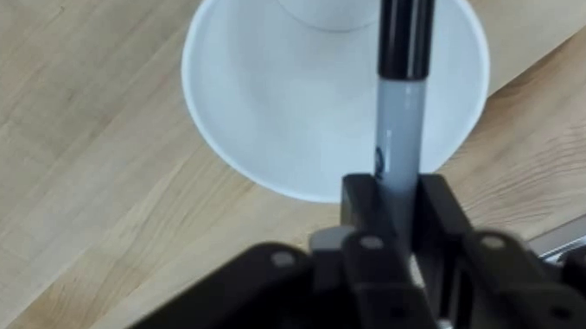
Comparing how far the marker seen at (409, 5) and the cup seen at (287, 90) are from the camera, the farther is the cup.
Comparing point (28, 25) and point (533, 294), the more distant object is point (28, 25).
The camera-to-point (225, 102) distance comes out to 0.21 metres.
